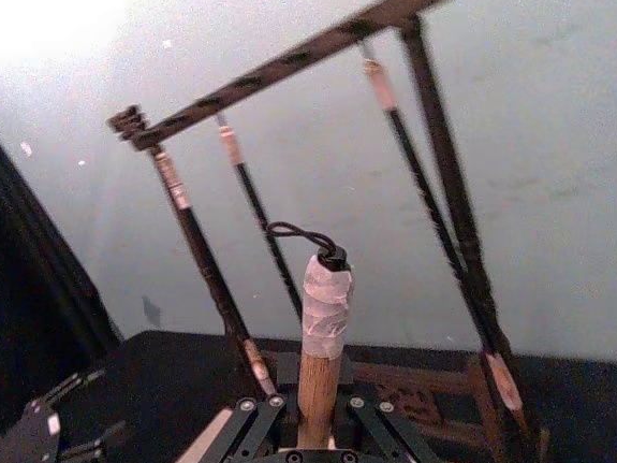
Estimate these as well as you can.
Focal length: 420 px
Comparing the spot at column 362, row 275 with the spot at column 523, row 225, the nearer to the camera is the spot at column 523, row 225.
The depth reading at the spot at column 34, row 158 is 33.4 inches.
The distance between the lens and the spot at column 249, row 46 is 17.7 inches.
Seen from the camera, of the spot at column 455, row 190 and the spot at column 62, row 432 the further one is the spot at column 62, row 432.
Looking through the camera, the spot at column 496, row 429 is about 10.7 inches away.
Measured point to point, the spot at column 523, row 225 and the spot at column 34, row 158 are 35.5 inches apart.
